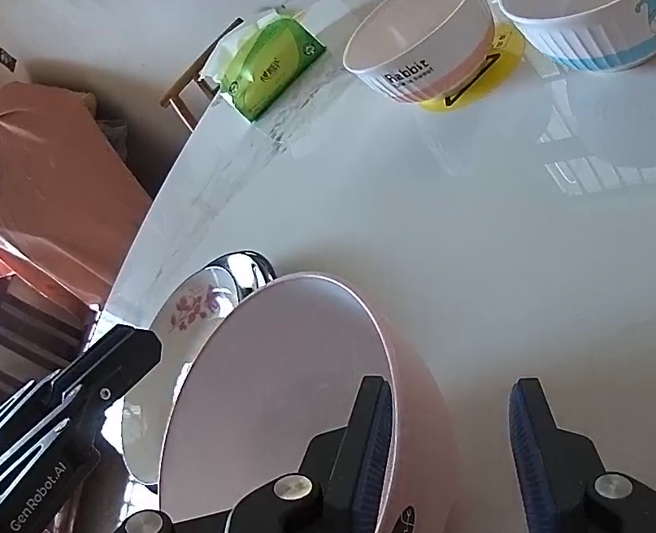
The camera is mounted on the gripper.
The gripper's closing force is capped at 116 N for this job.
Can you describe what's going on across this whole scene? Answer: Black gripper jaws are positioned around the side of a pink bowl at a glossy, pale table, with a floral-patterned white dish beside it. Farther back on the table are a green packet and two more bowls, one of them printed with the word "Rabbit". Off to the left, beyond the table, there is a reddish-orange cloth and some wooden furniture.
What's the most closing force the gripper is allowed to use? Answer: 116 N
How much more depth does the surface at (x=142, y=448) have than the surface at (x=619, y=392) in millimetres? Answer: 190 mm
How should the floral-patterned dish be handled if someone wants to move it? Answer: Grip it gently by the rim and keep it steady, since it looks like it could chip or break.
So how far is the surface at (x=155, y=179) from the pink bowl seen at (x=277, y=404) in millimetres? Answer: 2682 mm
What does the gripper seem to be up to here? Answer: It seems to be gripping or releasing a pink bowl by its rim at a table.
